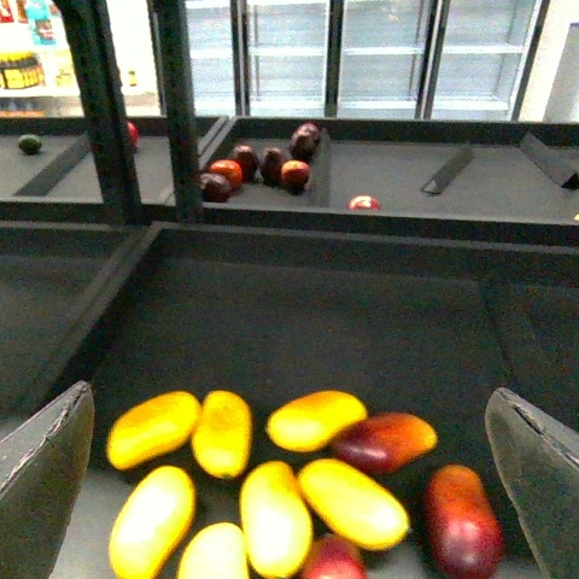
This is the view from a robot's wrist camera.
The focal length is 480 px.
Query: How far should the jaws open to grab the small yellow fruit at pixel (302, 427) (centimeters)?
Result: 6.0 cm
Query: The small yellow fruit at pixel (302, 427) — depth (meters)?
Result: 0.535 m
